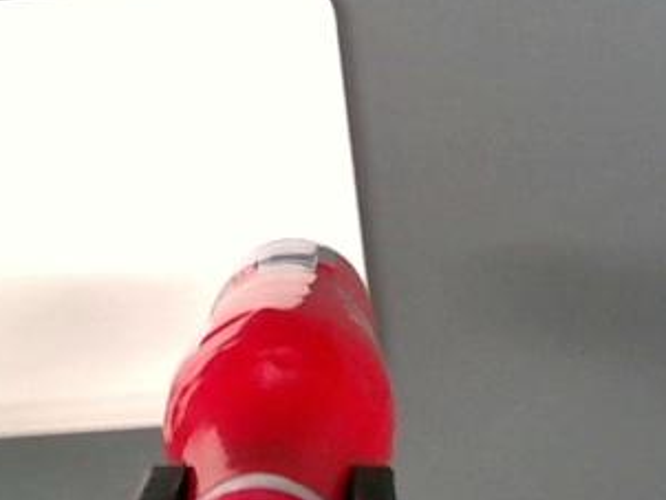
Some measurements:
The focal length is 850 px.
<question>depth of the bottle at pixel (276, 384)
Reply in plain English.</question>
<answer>Along the camera's viewing axis, the bottle at pixel (276, 384) is 16.1 cm out.</answer>
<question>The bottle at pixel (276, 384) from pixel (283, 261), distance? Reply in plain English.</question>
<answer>A straight line from the bottle at pixel (276, 384) to pixel (283, 261) would be 7.5 cm long.</answer>
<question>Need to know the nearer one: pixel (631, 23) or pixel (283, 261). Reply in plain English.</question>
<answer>Out of pixel (631, 23) and pixel (283, 261), closest to the camera is pixel (283, 261).</answer>
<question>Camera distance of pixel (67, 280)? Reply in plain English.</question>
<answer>The range from the camera to pixel (67, 280) is 51.4 cm.</answer>
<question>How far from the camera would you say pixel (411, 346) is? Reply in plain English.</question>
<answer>From the lens, pixel (411, 346) is about 51.6 cm away.</answer>
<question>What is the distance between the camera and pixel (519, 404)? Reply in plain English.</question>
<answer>The estimated depth of pixel (519, 404) from the camera is 52.2 cm.</answer>
